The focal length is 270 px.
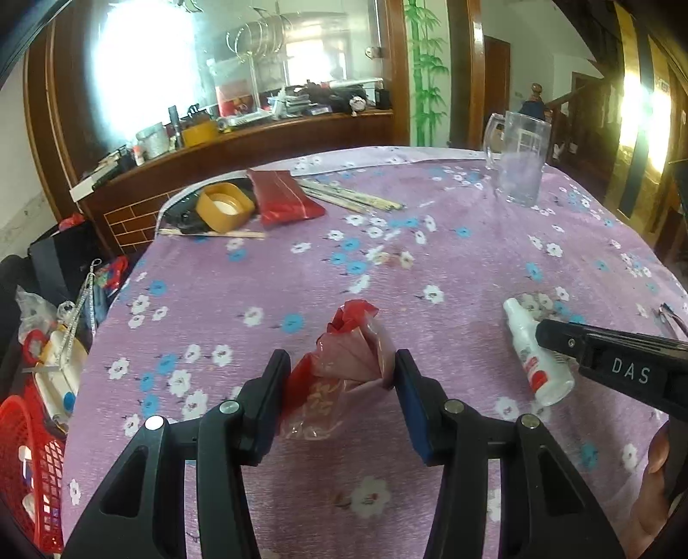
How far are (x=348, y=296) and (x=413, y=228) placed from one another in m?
0.127

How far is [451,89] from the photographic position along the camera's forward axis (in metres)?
0.660

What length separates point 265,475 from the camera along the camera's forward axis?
123 mm

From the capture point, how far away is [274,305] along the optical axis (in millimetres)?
225

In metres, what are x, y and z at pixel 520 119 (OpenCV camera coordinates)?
(0.274, -0.257, 0.272)

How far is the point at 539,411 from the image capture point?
0.427 ft

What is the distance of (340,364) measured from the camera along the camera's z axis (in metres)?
0.101

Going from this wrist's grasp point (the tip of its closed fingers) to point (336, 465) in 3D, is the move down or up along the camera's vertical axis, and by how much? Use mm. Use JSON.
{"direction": "down", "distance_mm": 68}

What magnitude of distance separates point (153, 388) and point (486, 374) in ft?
0.848

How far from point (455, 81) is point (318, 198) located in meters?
0.734

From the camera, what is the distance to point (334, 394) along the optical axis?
0.097 m

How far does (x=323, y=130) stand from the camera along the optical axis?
0.597 m

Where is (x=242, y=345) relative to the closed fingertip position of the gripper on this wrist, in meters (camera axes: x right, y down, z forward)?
(-0.078, 0.011, 0.065)

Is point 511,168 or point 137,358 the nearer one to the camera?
point 137,358

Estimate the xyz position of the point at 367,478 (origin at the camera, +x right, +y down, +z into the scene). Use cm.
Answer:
(1.4, 10.8, 12.1)

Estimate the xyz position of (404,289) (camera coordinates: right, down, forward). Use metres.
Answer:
(0.055, 0.002, 0.227)

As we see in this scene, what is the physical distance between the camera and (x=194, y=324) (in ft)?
0.702

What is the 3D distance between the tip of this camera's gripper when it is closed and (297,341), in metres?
0.074

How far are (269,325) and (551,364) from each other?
21.4 centimetres

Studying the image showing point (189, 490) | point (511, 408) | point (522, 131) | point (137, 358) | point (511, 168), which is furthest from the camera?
point (511, 168)

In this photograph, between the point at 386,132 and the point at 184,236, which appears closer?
the point at 184,236

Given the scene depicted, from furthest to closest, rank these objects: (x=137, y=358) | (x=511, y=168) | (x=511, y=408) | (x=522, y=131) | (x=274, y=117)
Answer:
(x=274, y=117), (x=511, y=168), (x=522, y=131), (x=137, y=358), (x=511, y=408)

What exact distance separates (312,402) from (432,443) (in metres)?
0.049

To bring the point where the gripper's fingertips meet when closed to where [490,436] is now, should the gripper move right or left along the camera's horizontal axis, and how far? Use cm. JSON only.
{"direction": "right", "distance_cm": 4.6}

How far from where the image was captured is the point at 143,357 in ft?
0.613

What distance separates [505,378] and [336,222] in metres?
0.252
